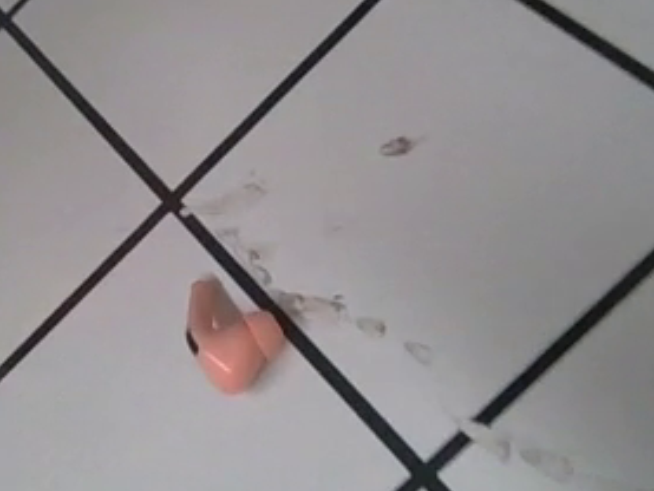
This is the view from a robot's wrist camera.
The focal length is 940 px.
Camera distance of the spot at pixel x=437, y=430? Answer: Around 0.215 m.
In terms of distance to the camera, which is greater: the spot at pixel x=454, y=459 or the spot at pixel x=343, y=123? Answer: That's the spot at pixel x=343, y=123.
Work out how far the spot at pixel x=494, y=194 is from the camera's viewpoint. Answer: About 0.230 m.
How far away does the spot at pixel x=430, y=234 sit from the point where this was shot? Answer: Roughly 0.231 m from the viewpoint.
what is distance of the spot at pixel x=556, y=133 to the camera Answer: The spot at pixel x=556, y=133 sits about 0.231 m away.
0.1 m — is the spot at pixel x=416, y=215 closer than that to the camera? Return a boolean. Answer: False
Can you measure the spot at pixel x=556, y=133 to the spot at pixel x=494, y=194? Answer: The distance is about 0.020 m.
